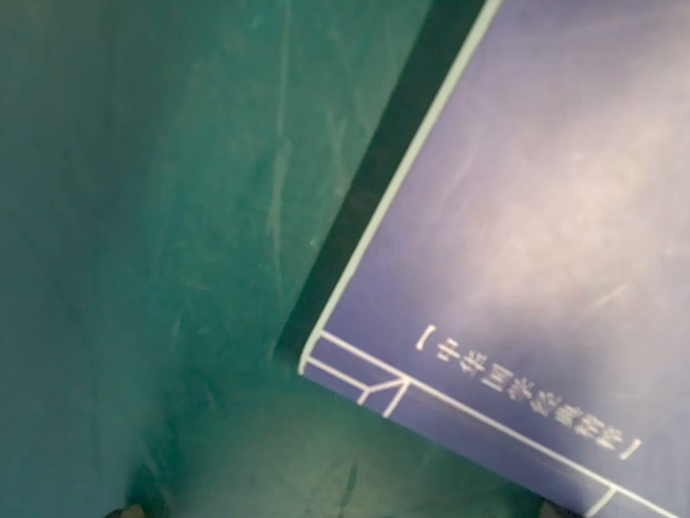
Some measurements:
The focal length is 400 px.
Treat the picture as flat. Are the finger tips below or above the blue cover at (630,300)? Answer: Below.
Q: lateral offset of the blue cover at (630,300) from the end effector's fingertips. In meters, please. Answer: Right: 0.05 meters.
